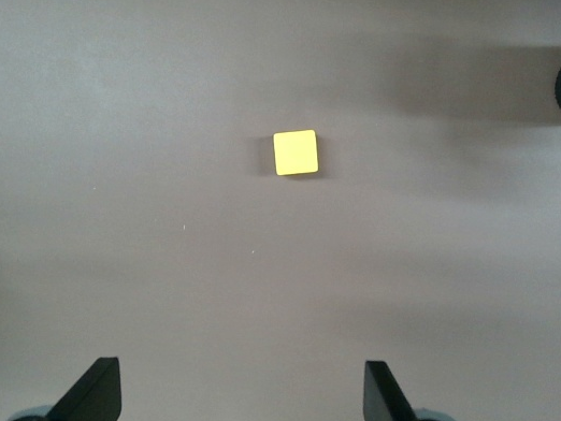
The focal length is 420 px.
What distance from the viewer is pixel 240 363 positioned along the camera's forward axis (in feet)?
1.915

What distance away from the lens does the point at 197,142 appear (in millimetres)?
543

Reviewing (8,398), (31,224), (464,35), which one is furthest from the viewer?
(8,398)

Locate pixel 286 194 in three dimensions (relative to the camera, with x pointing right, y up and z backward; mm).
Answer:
(8, 20, -551)

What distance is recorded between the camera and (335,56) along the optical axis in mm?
527

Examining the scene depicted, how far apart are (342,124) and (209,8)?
22.1cm

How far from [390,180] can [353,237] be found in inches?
3.52

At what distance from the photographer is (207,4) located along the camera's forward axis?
52.0 centimetres

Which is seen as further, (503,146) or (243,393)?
(243,393)

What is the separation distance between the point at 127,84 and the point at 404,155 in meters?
0.370

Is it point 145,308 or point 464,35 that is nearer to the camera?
point 464,35

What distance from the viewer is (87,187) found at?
55.3 cm

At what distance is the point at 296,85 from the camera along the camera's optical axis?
533 mm

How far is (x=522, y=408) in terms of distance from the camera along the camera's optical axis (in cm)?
58.7

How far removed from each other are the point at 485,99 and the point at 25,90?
593 mm

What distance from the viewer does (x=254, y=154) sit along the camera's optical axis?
1.787 ft

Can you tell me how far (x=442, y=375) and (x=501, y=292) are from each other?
0.142 meters

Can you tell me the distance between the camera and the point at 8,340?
0.584 metres

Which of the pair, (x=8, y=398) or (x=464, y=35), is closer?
(x=464, y=35)

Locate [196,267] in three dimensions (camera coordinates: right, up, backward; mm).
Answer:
(-116, -79, -566)

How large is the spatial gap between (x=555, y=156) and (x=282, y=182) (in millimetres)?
354

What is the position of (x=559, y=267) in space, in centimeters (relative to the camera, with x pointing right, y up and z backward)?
(37.5, -7.8, -56.0)

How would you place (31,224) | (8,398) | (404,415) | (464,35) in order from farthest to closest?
(8,398) > (31,224) > (464,35) > (404,415)
